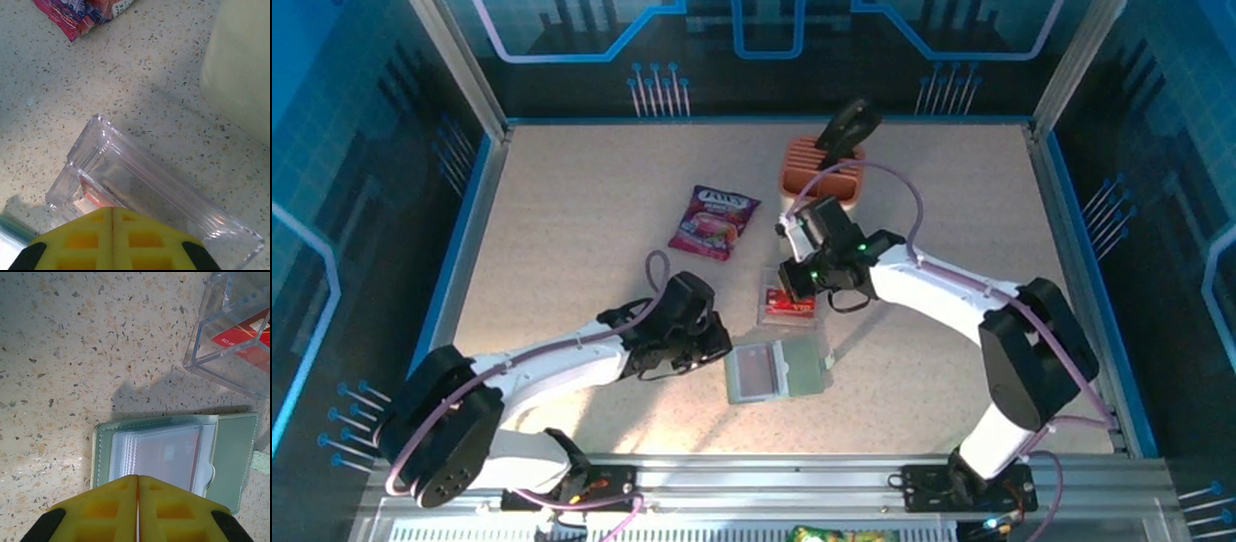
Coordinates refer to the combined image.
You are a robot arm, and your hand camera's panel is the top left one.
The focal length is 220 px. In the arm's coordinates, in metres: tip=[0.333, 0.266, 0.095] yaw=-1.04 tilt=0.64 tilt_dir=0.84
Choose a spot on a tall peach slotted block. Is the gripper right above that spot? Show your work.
Tall peach slotted block: pixel (250, 67)
Going straight down, the gripper lands at: (136, 196)
Error right in the image ≈ 0.060 m
Error up in the image ≈ 0.063 m
Image right, in the arm's axes = (cos(yaw), sin(yaw)) = (cos(-1.04), sin(-1.04)) = (0.506, -0.862)
Image up, in the arm's axes = (-sin(yaw), cos(yaw)) = (0.862, 0.506)
Move = error right × image right + error up × image up = 0.060 × (0.506, -0.862) + 0.063 × (0.862, 0.506) = (0.085, -0.020) m
Target = tip + move = (0.333, 0.266) + (0.085, -0.020) = (0.418, 0.246) m
Length of the move = √(0.085² + (-0.020)²) = 0.087 m
Lined up (within 0.02 m)? 0.087 ≥ 0.02, so no
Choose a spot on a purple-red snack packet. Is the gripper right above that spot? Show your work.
Purple-red snack packet: pixel (84, 12)
Going straight down, the gripper lands at: (136, 196)
Error right in the image ≈ -0.032 m
Error up in the image ≈ 0.142 m
Image right, in the arm's axes = (cos(yaw), sin(yaw)) = (cos(-1.04), sin(-1.04)) = (0.506, -0.862)
Image up, in the arm's axes = (-sin(yaw), cos(yaw)) = (0.862, 0.506)
Move = error right × image right + error up × image up = -0.032 × (0.506, -0.862) + 0.142 × (0.862, 0.506) = (0.106, 0.099) m
Target = tip + move = (0.333, 0.266) + (0.106, 0.099) = (0.439, 0.365) m
Length of the move = √(0.106² + 0.099²) = 0.145 m
Lined up (within 0.02 m)? 0.145 ≥ 0.02, so no
